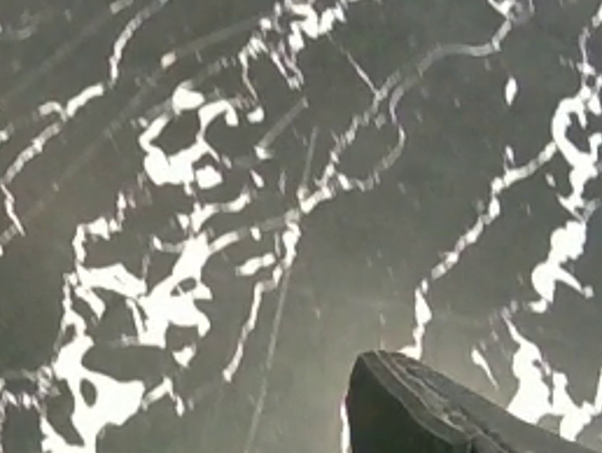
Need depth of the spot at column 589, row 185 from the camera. 30.6cm or so.
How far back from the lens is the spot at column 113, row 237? Looks like 27.8cm.
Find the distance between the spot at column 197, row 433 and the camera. Close to 24.5cm.
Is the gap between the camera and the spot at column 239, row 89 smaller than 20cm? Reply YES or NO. NO
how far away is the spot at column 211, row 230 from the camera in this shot I'd estimate 28.3cm.
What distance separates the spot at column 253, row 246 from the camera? I'd estimate 28.1cm.
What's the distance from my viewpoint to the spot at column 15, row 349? I'd say 25.3cm.
